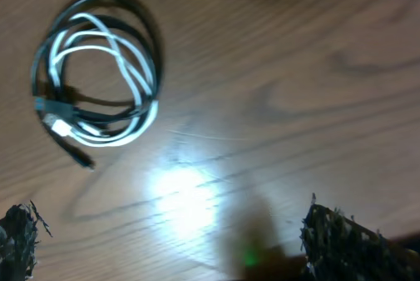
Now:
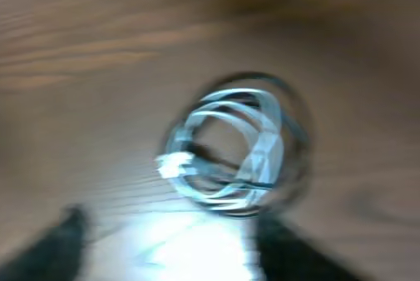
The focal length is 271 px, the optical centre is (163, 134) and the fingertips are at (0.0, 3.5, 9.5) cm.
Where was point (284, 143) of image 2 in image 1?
[142, 54]
